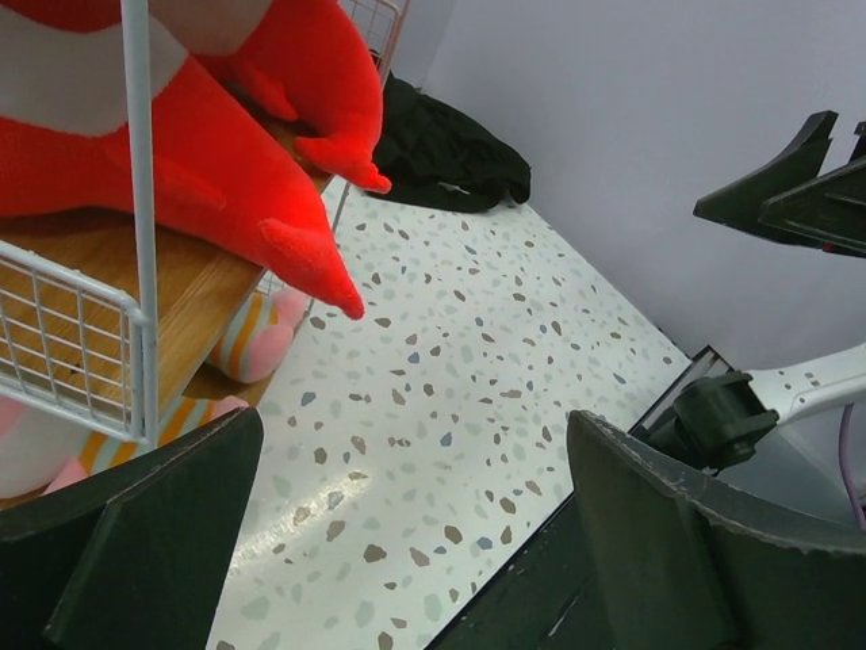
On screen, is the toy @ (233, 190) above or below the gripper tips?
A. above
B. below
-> A
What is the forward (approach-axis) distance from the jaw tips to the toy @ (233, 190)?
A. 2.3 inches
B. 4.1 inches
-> B
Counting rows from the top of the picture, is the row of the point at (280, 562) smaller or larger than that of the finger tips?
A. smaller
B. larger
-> B
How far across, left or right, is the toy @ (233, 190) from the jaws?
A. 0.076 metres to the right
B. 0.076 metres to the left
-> B
